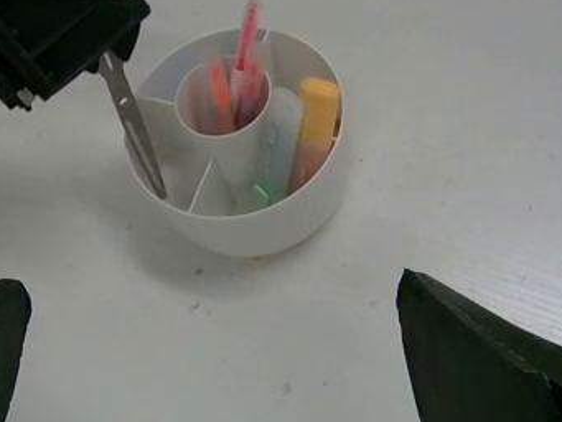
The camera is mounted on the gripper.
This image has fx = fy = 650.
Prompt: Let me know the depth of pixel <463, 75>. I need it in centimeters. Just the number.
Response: 52.2

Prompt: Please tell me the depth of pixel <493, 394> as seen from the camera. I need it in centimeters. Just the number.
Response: 9.7

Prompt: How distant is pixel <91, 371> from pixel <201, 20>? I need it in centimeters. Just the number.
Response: 32.2

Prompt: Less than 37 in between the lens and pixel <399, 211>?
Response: Yes

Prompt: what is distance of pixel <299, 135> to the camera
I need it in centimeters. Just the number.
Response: 38.6

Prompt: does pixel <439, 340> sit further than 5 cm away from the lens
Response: Yes

